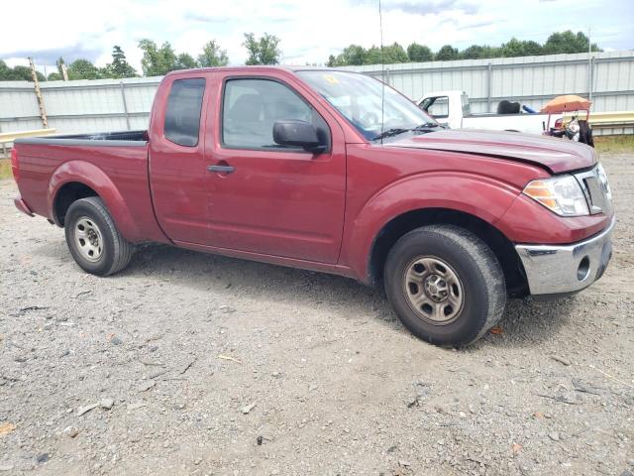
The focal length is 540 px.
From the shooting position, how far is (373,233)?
3.56 metres

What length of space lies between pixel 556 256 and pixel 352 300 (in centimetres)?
172

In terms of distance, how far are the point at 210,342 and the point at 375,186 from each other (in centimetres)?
157

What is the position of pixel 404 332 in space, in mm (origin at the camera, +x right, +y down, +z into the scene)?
(609, 658, 3725)

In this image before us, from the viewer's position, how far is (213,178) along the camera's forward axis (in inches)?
165

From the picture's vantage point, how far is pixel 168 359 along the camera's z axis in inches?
139

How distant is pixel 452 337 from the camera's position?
3.38 metres

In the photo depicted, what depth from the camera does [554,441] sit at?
255 cm

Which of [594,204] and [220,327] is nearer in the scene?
[594,204]

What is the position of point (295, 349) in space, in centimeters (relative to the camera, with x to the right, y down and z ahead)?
(-14, 75, 359)

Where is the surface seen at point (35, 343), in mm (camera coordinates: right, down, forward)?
(-2024, 757, 3848)

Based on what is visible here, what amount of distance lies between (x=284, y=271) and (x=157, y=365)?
5.99 feet

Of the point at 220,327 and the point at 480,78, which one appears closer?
the point at 220,327

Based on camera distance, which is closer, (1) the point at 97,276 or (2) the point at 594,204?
(2) the point at 594,204

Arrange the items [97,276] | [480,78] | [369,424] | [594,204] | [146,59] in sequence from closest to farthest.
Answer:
1. [369,424]
2. [594,204]
3. [97,276]
4. [480,78]
5. [146,59]

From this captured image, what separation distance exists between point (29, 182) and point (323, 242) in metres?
3.51

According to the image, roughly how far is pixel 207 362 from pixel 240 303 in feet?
3.15

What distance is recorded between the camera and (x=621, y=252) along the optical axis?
508 centimetres

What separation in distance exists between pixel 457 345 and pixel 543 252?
82 cm

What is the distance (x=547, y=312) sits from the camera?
3.90 meters

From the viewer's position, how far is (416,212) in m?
3.50

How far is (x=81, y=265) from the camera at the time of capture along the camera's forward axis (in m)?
5.34

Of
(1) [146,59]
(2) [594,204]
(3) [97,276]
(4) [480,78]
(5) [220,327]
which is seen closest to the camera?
(2) [594,204]
